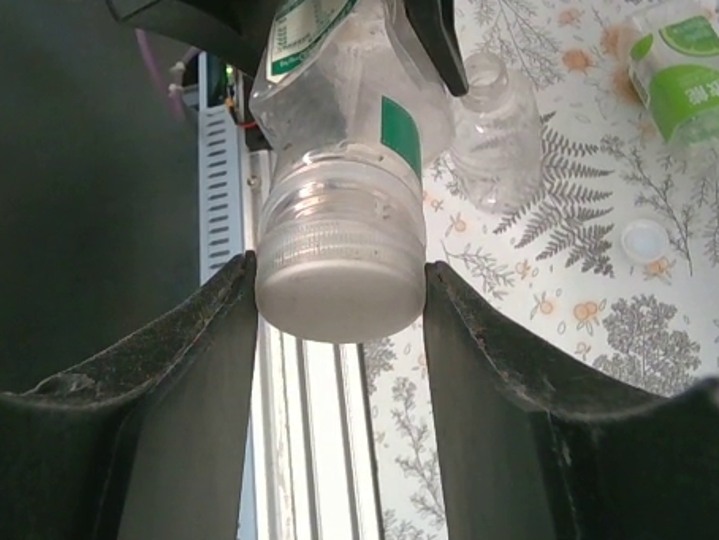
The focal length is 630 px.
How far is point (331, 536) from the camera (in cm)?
42.8
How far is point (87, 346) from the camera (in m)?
0.536
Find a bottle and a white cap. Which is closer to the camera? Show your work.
Bottle: pixel (349, 106), depth ≈ 17.0 cm
White cap: pixel (643, 238), depth ≈ 44.9 cm
Comparison: 17.0 < 44.9
Closer: bottle
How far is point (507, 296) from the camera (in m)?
0.461
